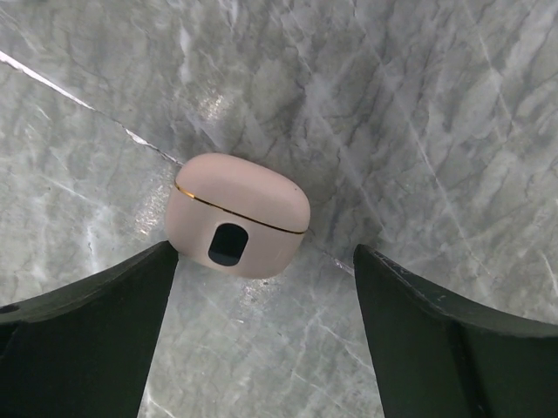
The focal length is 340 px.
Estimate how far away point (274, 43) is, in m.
0.124
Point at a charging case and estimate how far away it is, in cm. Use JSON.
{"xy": [237, 209], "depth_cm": 12.1}
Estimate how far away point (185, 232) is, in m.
0.125
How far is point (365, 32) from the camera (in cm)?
12.3
